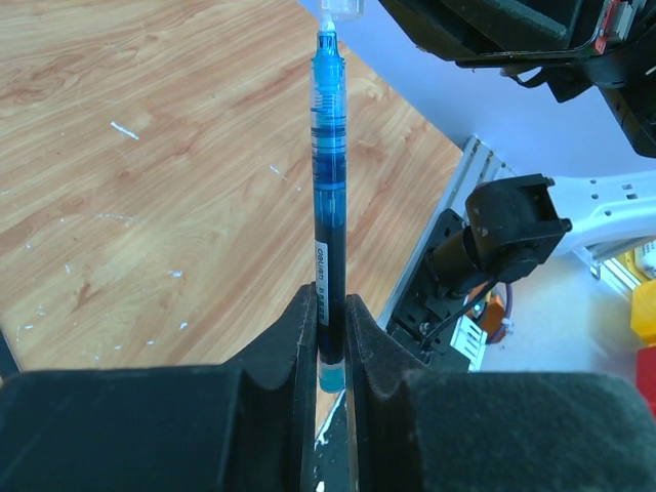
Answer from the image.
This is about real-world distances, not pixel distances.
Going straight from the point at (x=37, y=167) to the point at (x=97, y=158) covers 43 mm.
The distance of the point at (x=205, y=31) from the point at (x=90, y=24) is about 122 mm.
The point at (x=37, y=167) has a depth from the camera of 304 mm.
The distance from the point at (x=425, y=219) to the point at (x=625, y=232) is 214 mm.
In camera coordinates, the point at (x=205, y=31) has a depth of 466 mm.
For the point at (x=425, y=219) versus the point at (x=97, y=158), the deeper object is the point at (x=425, y=219).
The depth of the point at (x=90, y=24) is 390 mm.
